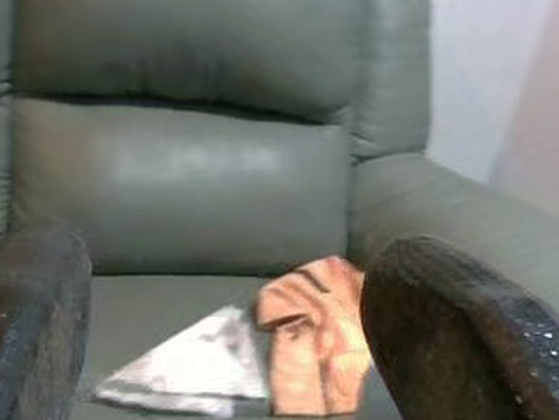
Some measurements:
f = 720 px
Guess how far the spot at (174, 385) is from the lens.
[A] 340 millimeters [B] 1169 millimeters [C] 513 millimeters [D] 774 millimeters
[D]
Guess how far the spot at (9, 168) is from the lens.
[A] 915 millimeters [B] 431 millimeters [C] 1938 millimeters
[A]
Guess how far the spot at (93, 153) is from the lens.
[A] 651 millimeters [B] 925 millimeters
[B]
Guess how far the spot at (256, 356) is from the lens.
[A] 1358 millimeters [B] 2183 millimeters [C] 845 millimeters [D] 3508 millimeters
[C]
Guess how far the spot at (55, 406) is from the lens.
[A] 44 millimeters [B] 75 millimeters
[B]
